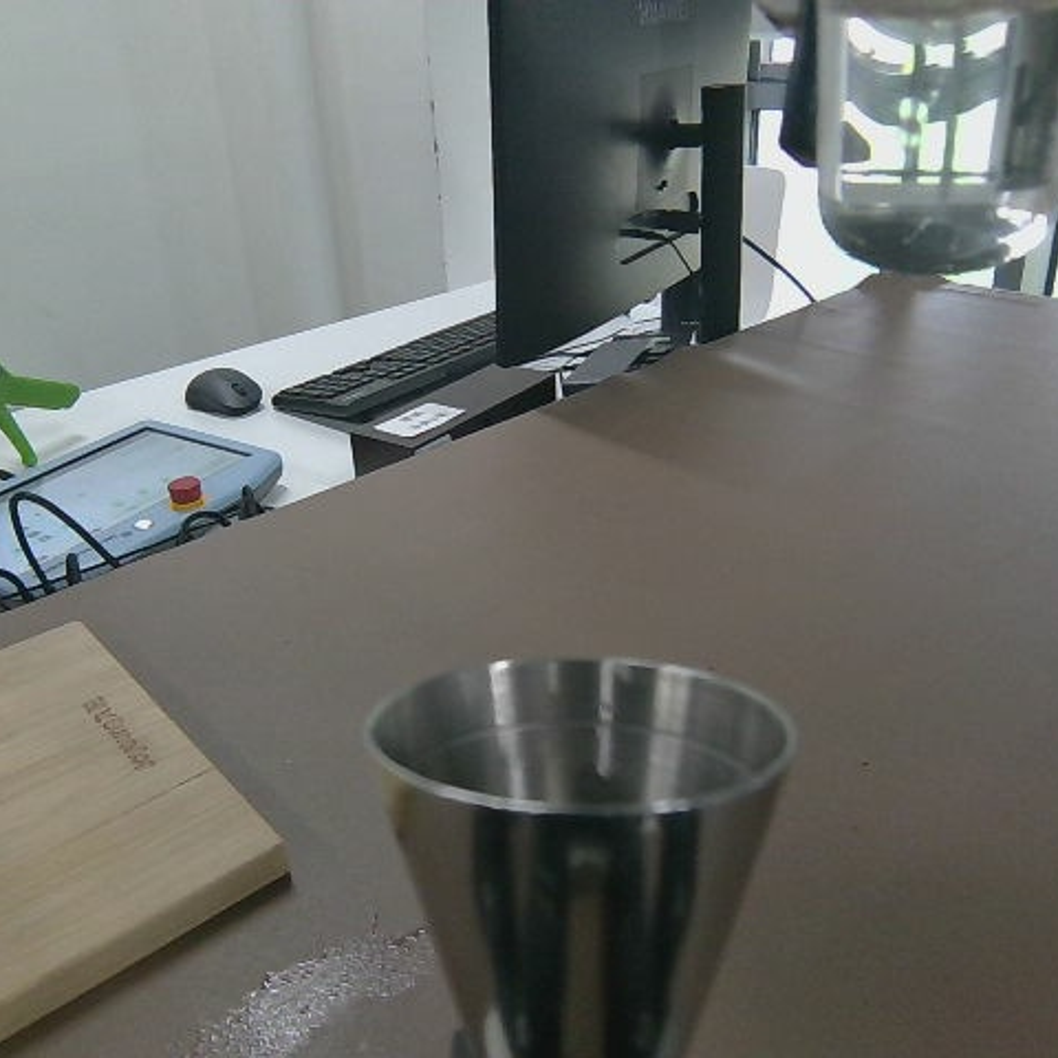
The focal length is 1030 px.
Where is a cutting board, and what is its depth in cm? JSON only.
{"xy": [9, 825], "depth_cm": 41.8}
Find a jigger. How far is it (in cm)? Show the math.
Location: (523, 814)
Edge pixels: (406, 858), (752, 858)
Size in pixels = 752 - 406 = 346 px
Actual size ≈ 5.0 cm
Depth = focal length * actual size / size in pixels = 1030 * 5.0 / 346 = 14.9 cm
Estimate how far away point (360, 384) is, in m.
1.232
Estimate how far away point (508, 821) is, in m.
0.137
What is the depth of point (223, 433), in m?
1.220
